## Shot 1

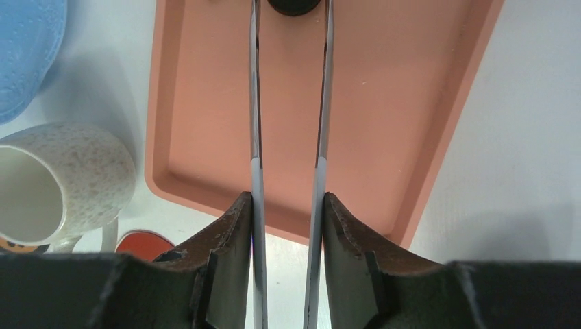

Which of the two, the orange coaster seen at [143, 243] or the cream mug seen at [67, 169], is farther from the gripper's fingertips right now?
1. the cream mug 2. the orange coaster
2
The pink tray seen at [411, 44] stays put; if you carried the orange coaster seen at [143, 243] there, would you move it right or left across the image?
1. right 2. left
1
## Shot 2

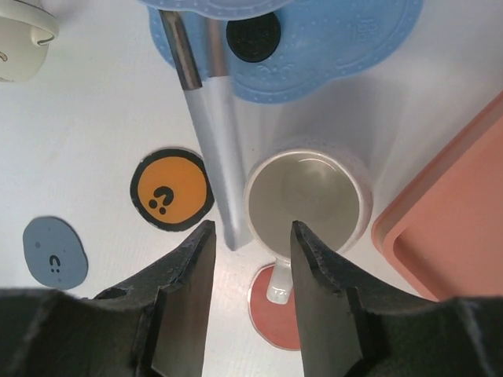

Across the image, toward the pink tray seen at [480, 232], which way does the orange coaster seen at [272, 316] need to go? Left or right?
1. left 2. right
2
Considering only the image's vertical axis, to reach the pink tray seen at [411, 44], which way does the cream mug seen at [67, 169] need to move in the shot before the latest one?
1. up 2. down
1
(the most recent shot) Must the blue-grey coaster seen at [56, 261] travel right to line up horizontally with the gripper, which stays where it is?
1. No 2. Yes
2
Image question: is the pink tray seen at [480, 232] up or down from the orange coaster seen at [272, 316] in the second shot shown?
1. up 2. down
1
